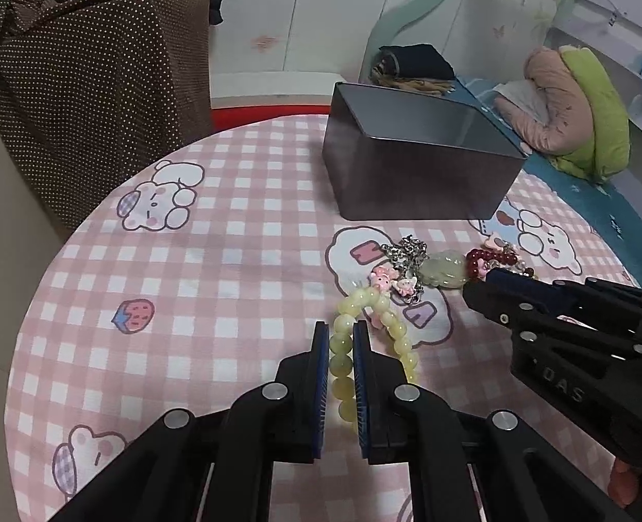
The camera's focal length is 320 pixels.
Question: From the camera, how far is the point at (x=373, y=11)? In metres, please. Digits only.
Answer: 1.112

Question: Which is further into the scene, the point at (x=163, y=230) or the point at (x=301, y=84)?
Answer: point at (x=301, y=84)

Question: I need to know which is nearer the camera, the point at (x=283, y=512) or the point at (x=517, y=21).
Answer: point at (x=283, y=512)

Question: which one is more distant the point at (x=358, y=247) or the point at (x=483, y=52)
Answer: point at (x=483, y=52)

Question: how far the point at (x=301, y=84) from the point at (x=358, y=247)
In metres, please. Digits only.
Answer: 1.214

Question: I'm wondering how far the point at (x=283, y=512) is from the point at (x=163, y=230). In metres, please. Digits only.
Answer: 0.183

